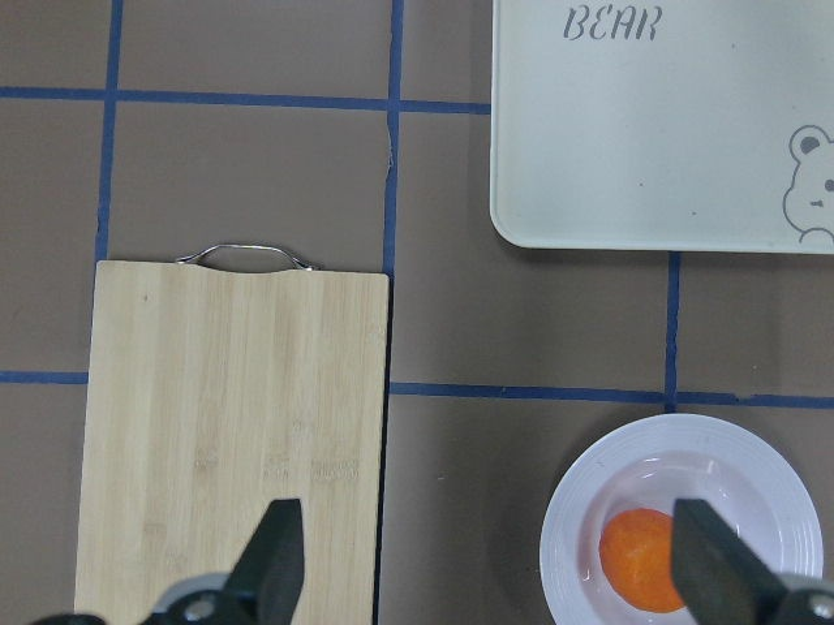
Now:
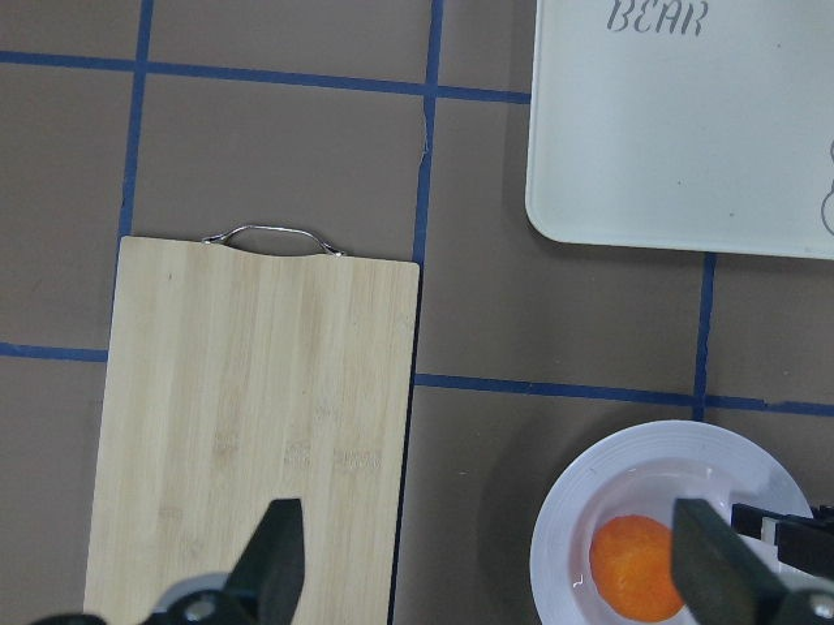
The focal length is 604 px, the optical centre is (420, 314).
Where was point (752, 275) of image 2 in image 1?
[717, 272]
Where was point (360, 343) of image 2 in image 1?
[333, 355]
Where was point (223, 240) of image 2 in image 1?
[196, 260]
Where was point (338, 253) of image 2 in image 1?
[309, 268]
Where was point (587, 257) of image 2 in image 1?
[553, 261]
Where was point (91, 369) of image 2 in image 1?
[73, 391]
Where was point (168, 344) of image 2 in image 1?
[146, 364]
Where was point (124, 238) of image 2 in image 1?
[100, 263]
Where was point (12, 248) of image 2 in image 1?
out of view
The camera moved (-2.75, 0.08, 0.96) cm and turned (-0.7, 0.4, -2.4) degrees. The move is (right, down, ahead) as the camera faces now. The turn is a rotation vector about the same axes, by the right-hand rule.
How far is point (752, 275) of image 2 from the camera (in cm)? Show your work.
Same point in image 1: (717, 272)
Lens distortion: small
Without the rotation = (717, 272) rotated by (0.7, -0.4, 2.4) degrees = (714, 277)
Disparity in x = 714 - 752 = -38 px
Pixels from centre = 714 - 420 = 294 px
Depth = (focal length × move right - pixels from centre × move ahead) / disparity = (604 × (-2.75) - 294 × 0.96) / (-38) = (-1661 - 282.24) / (-38) = -1943.24 / (-38) = 51.1 cm
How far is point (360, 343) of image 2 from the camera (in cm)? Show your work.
Same point in image 1: (333, 355)
Lens distortion: small
Without the rotation = (333, 355) rotated by (0.7, -0.4, 2.4) degrees = (327, 344)
Disparity in x = 327 - 360 = -33 px
Pixels from centre = 327 - 420 = -93 px
Depth = (focal length × move right - pixels from centre × move ahead) / disparity = (604 × (-2.75) - (-93) × 0.96) / (-33) = (-1661 - (-89.28)) / (-33) = -1571.72 / (-33) = 47.6 cm
